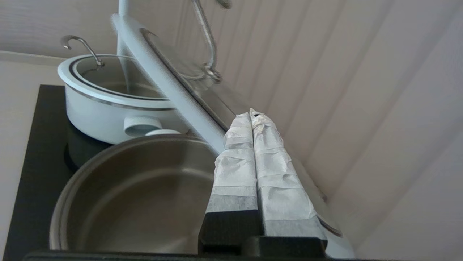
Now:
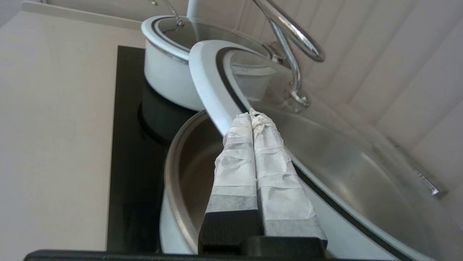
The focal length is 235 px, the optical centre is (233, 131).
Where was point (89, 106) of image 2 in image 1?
out of view
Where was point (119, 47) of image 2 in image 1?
[41, 86]
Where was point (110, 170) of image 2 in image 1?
[13, 219]
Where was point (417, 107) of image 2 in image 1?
[305, 128]
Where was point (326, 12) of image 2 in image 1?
[237, 49]
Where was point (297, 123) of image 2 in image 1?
[207, 151]
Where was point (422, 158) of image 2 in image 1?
[313, 170]
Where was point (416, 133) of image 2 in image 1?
[307, 149]
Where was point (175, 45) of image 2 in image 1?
[93, 86]
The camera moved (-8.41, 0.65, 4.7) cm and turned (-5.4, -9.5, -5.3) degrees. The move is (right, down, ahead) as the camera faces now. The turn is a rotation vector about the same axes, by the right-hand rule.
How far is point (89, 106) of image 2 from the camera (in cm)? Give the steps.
Same point in image 1: out of view, so can't triangulate
Estimated depth: about 44.7 cm
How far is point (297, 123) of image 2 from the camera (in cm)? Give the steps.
Same point in image 1: (207, 151)
Lens distortion: small
Corrected for the turn = (207, 151) rotated by (5.4, 9.5, 5.3) degrees = (245, 128)
Parallax in x = 245 - 297 = -52 px
Pixels from centre = 245 - 233 = 12 px
Depth = (focal length * move right - pixels from centre * move ahead) / parallax = (235 * (-8.41) - 12 * 4.7) / (-52) = (-1976.35 - 56.4) / (-52) = -2032.75 / (-52) = 39.1 cm
